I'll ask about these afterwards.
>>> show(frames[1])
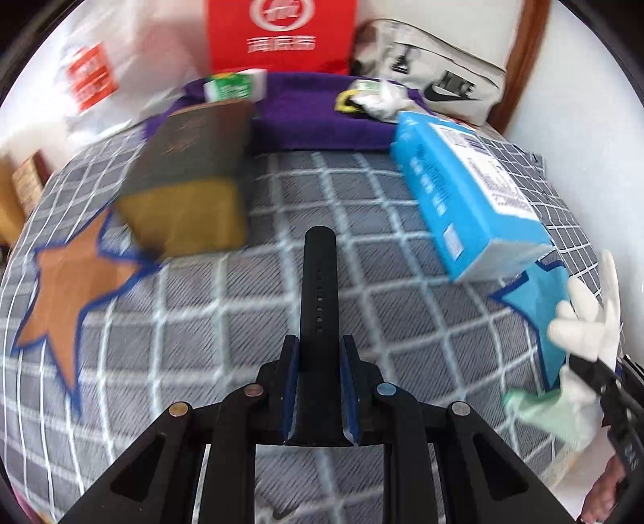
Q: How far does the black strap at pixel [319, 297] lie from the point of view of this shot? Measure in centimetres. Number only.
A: 13.6
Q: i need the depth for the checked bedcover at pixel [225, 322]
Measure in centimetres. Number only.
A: 13.0
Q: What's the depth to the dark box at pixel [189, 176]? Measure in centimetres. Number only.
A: 10.2
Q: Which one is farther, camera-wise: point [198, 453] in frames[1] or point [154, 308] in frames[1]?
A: point [154, 308] in frames[1]
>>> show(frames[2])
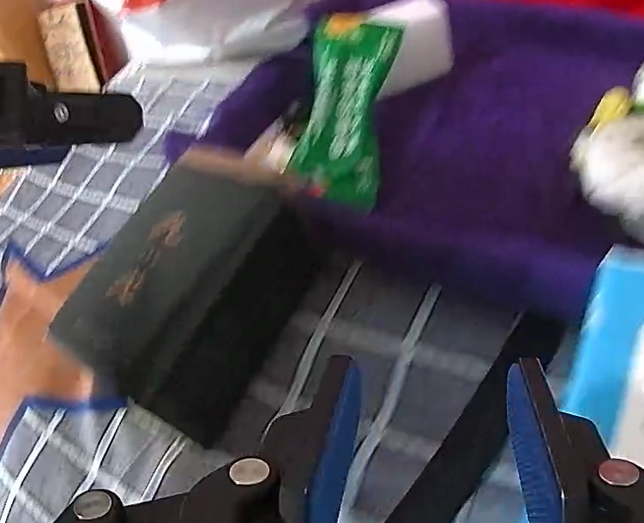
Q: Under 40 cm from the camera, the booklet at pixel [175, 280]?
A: Yes
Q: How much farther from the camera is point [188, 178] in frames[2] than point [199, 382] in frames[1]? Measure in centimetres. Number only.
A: 13.7
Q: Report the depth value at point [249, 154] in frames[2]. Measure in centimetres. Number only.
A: 32.4
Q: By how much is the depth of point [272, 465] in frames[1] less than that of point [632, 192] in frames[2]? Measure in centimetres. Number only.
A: 9.1
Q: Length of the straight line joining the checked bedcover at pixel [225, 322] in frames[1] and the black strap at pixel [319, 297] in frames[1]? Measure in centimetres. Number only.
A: 5.4
